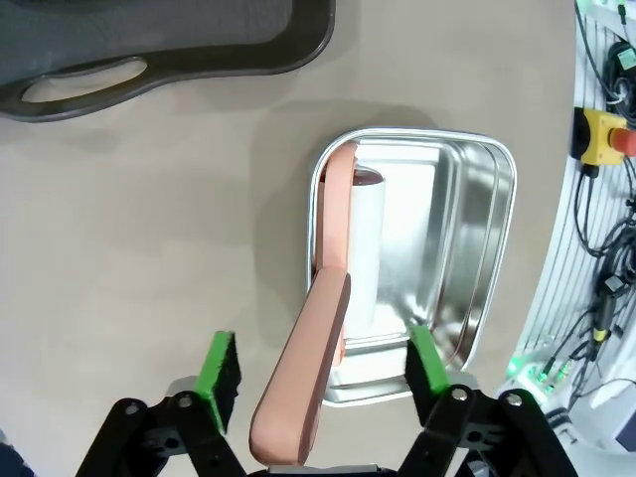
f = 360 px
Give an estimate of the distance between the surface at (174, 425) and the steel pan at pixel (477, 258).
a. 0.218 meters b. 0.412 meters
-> a
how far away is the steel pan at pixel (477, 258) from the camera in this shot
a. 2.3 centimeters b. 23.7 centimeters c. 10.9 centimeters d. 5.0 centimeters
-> b
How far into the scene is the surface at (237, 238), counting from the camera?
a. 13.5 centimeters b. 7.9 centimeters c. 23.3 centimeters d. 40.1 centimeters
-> c
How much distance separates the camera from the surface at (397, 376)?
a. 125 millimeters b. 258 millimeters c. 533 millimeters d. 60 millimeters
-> b
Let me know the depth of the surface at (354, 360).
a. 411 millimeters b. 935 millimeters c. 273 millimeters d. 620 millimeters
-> c
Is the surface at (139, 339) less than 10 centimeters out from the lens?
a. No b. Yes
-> a
